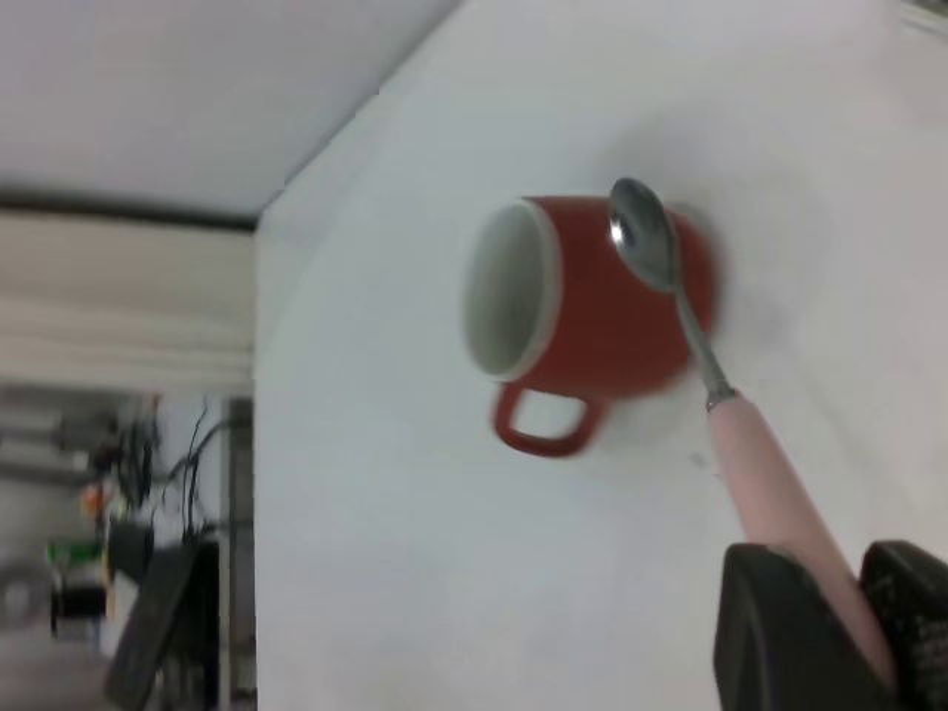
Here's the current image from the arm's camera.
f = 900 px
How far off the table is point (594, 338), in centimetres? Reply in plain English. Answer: Relative to the table, the height of point (594, 338) is 6.8cm.
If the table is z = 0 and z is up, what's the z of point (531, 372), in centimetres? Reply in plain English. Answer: Measured up from the table, point (531, 372) is at 8.6cm.
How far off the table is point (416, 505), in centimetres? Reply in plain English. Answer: Relative to the table, the height of point (416, 505) is 0.0cm.
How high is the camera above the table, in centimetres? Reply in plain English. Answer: The lens's height over the table is 28.9cm.
